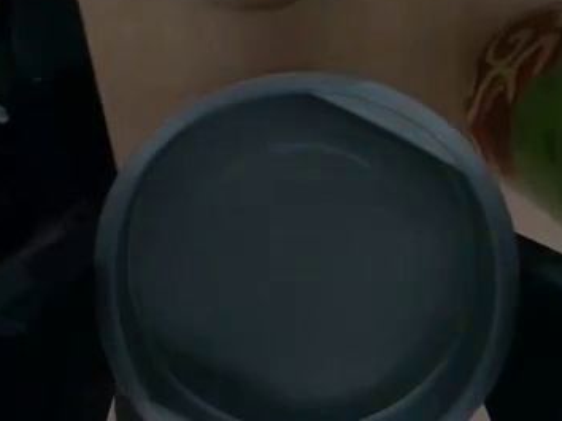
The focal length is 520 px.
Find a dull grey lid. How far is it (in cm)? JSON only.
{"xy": [305, 251], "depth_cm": 8.4}
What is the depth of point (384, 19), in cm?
16.1
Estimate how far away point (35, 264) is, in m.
0.073
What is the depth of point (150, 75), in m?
0.173
